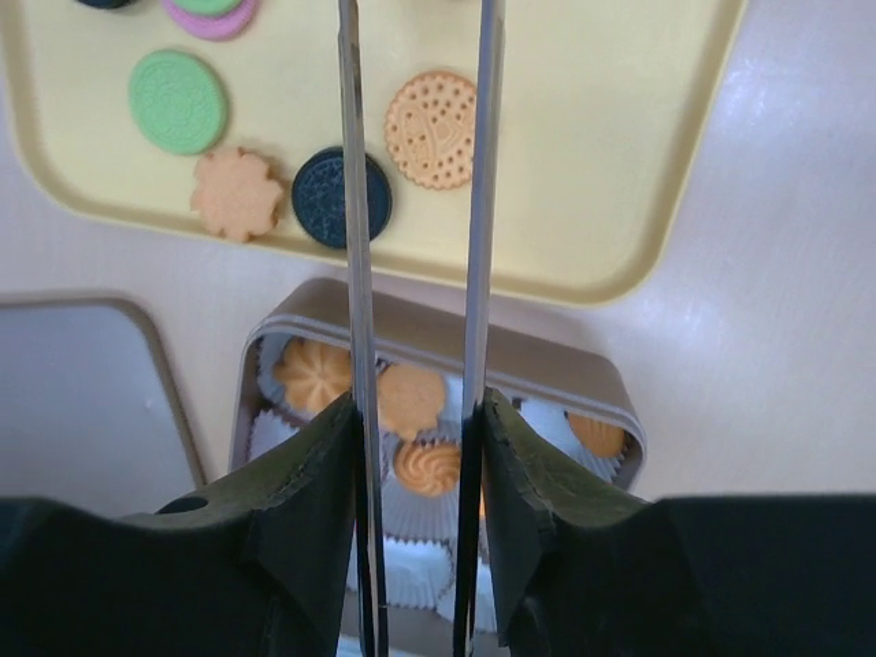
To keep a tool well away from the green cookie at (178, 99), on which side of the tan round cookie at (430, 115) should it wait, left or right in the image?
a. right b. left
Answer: a.
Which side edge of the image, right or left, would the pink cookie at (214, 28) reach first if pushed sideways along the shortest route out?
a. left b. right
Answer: a.
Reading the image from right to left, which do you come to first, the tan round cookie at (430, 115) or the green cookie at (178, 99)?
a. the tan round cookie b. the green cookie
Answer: a.
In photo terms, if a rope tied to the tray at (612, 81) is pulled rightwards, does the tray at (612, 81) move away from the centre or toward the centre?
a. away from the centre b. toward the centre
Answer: a.
